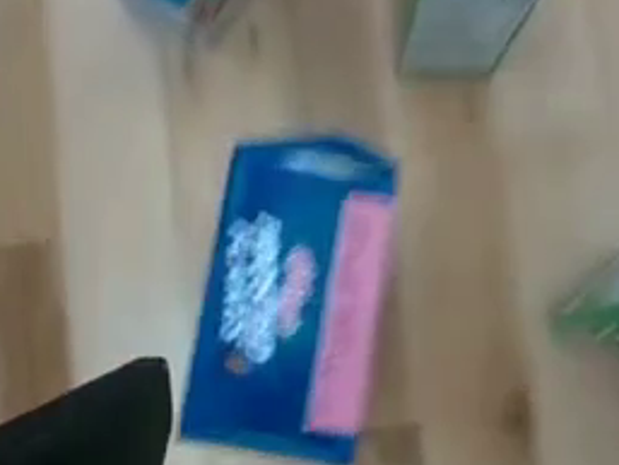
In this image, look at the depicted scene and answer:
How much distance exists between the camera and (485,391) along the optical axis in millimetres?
298

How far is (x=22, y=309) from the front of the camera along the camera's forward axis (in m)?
0.31

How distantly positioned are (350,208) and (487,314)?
13.7 cm

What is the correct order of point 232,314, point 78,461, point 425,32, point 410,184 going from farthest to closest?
point 410,184 > point 425,32 > point 232,314 > point 78,461

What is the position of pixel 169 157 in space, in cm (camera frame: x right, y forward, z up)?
(-5.5, 31.5, 2.9)

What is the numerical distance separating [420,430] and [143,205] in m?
0.14

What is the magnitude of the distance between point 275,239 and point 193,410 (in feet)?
0.14

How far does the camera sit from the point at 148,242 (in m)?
0.31

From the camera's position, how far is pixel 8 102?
32.0cm

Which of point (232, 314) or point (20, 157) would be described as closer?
point (232, 314)

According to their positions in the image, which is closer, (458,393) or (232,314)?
(232,314)

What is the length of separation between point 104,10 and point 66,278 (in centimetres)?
10.9

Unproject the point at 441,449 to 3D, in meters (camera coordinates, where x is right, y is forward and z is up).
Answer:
(0.051, 0.296, -0.084)

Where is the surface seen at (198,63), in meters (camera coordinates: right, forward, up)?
(-0.044, 0.321, 0.068)

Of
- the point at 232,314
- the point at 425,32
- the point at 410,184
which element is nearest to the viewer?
the point at 232,314

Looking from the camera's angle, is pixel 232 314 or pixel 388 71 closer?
pixel 232 314

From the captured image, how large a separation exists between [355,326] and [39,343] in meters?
0.17

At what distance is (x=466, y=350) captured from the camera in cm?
30.1

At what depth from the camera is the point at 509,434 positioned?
296 millimetres

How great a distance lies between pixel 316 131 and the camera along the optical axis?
31.5cm

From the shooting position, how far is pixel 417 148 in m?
0.31

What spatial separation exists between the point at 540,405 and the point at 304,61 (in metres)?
0.17

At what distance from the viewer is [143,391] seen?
0.10 metres
